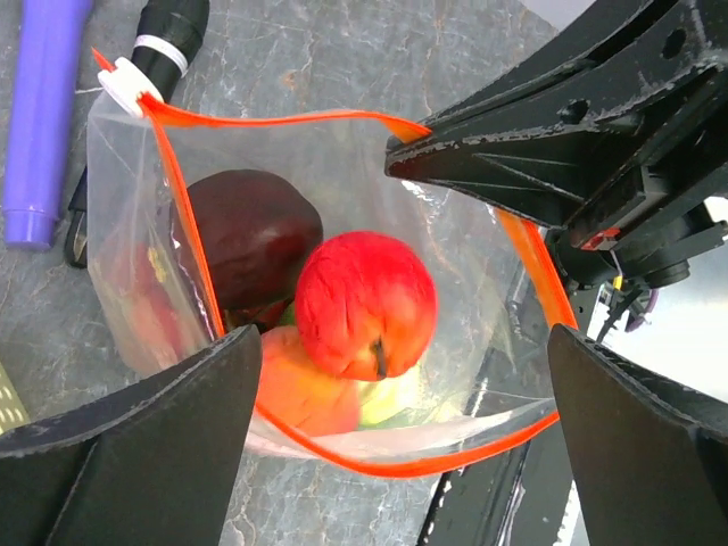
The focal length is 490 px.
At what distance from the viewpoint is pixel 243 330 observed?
0.139 m

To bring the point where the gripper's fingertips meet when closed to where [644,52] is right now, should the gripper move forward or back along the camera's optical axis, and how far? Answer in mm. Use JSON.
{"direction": "back", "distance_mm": 20}

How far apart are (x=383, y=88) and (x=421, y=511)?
37.1 cm

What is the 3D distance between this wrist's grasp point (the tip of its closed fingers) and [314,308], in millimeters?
66

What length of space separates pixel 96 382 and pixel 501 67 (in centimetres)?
46.8

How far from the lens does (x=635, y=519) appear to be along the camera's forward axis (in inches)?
3.44

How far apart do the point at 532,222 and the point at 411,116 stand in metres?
0.293

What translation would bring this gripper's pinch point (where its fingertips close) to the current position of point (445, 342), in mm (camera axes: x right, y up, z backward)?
(58, -41, -269)

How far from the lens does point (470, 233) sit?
450mm

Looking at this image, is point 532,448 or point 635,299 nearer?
point 532,448

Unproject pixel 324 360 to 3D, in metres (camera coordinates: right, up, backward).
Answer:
(-0.015, -0.035, -0.203)

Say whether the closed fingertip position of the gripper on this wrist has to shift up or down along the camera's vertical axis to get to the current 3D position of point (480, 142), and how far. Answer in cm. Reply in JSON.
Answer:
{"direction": "up", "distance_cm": 6.6}

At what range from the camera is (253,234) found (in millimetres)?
241

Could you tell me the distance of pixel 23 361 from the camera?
1.102 feet

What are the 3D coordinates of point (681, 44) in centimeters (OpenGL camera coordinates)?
(8.2, 5.9, -11.9)

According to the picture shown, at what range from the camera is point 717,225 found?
0.331m

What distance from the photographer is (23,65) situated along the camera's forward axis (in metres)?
0.350

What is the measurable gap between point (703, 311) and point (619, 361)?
51.7 centimetres

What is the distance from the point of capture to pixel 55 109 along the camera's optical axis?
0.350 meters

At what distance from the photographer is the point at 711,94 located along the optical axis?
121mm

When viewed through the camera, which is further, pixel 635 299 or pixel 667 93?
pixel 635 299

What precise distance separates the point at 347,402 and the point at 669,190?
0.156 meters

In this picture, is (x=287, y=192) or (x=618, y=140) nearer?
(x=618, y=140)

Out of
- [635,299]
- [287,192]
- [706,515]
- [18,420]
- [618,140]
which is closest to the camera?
[706,515]

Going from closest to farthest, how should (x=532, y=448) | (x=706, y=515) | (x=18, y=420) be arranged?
(x=706, y=515) < (x=18, y=420) < (x=532, y=448)

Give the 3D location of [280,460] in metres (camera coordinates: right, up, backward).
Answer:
(-0.059, -0.135, -0.361)

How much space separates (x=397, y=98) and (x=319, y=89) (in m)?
0.075
